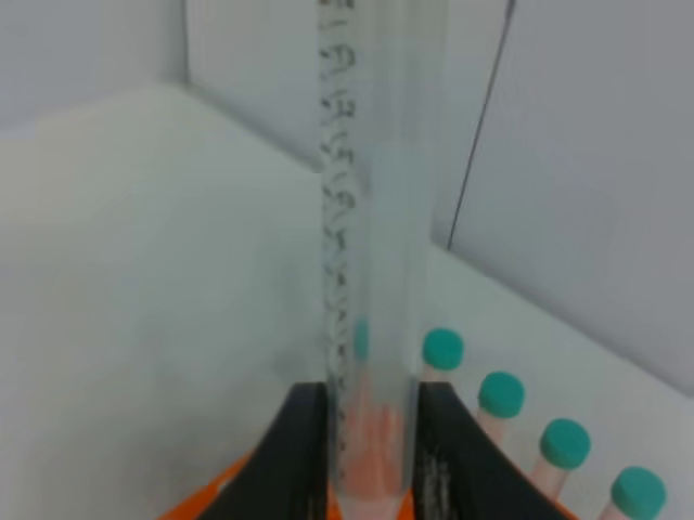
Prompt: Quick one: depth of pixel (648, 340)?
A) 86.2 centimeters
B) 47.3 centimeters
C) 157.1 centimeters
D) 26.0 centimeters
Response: B

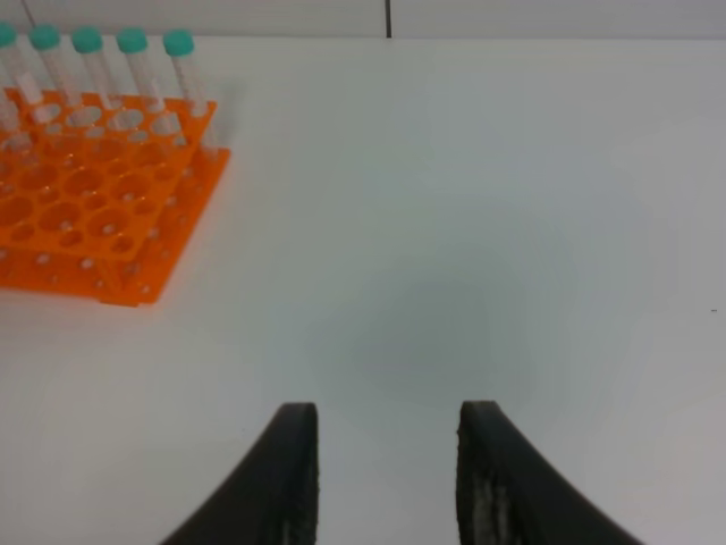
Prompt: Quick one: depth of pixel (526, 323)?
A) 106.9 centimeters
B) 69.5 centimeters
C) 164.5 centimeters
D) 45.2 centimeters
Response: D

